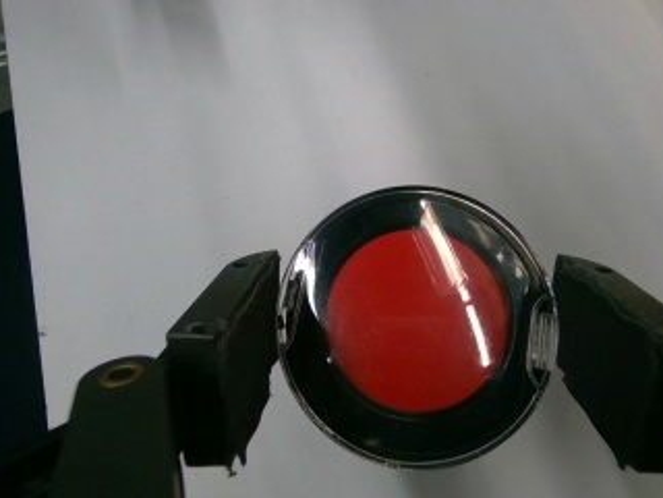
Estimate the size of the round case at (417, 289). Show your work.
Real span ≈ 5.1 cm
Endpoints: (417, 187), (417, 465)
Span in the image = 465 − 187 = 278 px
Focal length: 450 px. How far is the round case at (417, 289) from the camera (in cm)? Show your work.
Distance from the camera = focal length × real span / span in the image = 450 × 5.1 / 278 = 8.3 cm
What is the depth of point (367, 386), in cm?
8.0
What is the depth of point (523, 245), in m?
0.086
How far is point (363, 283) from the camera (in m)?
0.085
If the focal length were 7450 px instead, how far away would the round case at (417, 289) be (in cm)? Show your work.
Distance from the camera = focal length × real span / span in the image = 7450 × 5.1 / 278 = 136.7 cm
